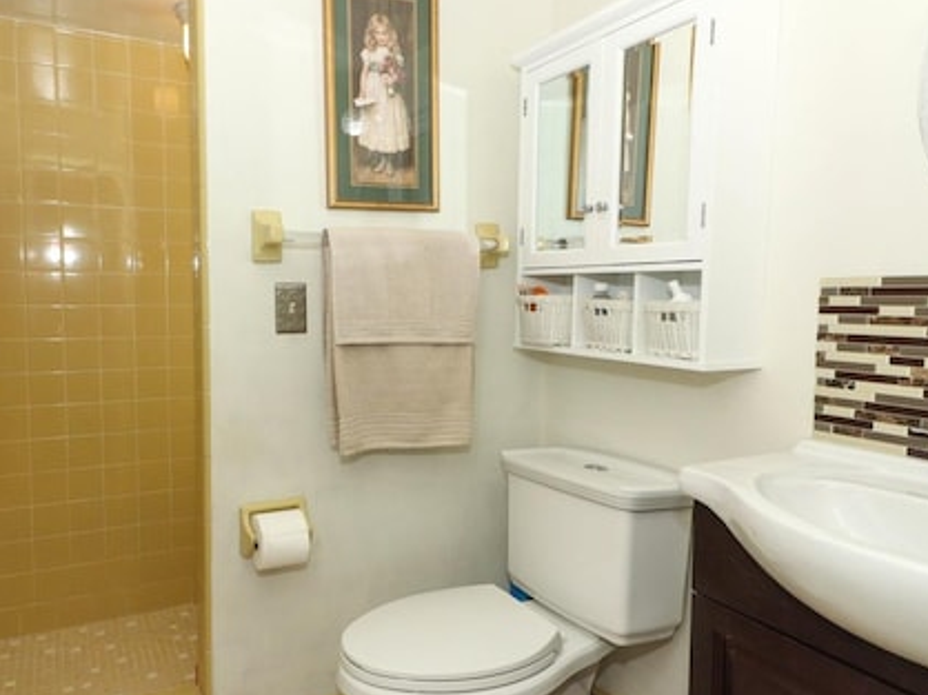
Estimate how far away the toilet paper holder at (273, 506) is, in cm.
167.6
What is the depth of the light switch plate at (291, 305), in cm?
170.5
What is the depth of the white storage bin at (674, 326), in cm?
138.6
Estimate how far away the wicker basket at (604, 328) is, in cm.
157.1
